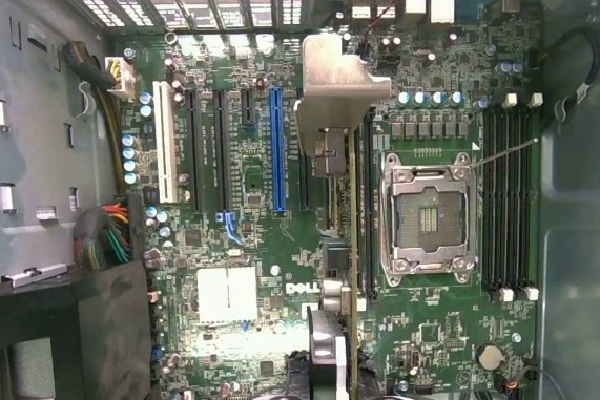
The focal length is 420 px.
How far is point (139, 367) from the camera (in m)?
0.278
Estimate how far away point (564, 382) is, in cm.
30.7
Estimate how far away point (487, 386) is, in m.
0.341
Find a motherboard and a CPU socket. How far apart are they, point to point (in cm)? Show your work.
Motherboard: pixel (244, 211), depth ~ 31.6 cm
CPU socket: pixel (429, 201), depth ~ 32.0 cm
Difference across the image ~ 14.3 cm
Depth difference = 32.0 - 31.6 = 0.4 cm
Distance = sqrt(difference across the image**2 + depth difference**2) = sqrt(14.3**2 + 0.4**2) = 14.3 cm
